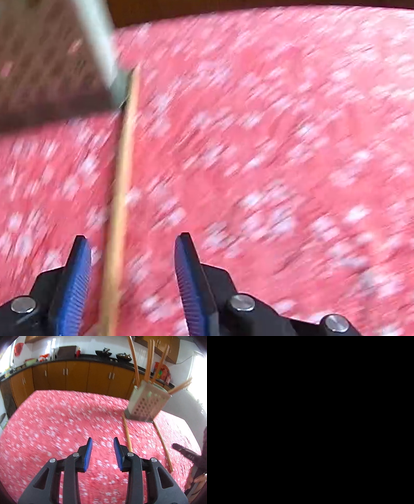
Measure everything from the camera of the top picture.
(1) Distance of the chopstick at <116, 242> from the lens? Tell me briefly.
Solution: The camera sees the chopstick at <116, 242> at a depth of 6.2 inches.
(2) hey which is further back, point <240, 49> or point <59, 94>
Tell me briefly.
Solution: Of the two, point <240, 49> and point <59, 94>, the farther is point <240, 49>.
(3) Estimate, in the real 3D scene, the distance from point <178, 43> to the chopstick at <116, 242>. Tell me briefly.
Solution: The direct distance between point <178, 43> and the chopstick at <116, 242> works out to 7.9 inches.
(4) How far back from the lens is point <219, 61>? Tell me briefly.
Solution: The z-distance from the camera to point <219, 61> is 10.2 inches.
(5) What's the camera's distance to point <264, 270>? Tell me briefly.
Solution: The range from the camera to point <264, 270> is 5.8 inches.
